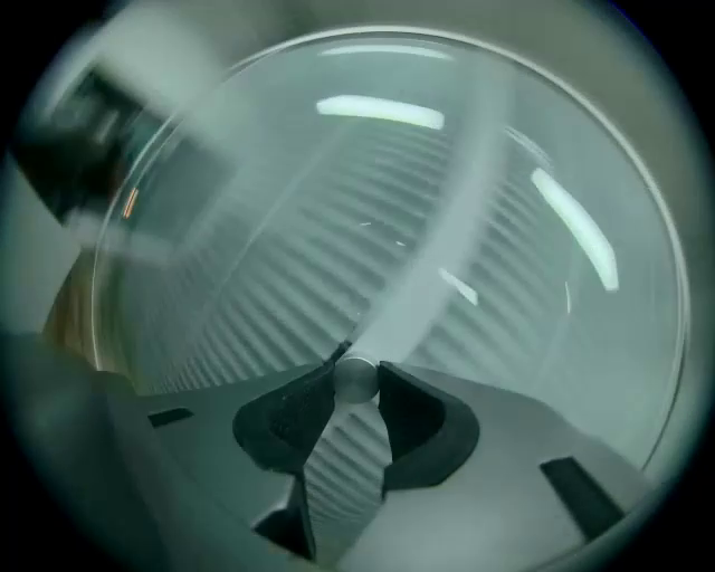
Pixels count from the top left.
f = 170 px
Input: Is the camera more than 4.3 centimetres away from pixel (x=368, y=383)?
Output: yes
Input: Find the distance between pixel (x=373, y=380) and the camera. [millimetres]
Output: Approximately 101 millimetres.
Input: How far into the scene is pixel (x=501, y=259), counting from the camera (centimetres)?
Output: Looks like 14.1 centimetres.
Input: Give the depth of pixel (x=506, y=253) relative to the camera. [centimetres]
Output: Roughly 14.1 centimetres from the viewpoint.
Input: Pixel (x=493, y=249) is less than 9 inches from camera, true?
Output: yes
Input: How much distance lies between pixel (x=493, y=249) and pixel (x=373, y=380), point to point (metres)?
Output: Roughly 0.168 metres in a straight line.
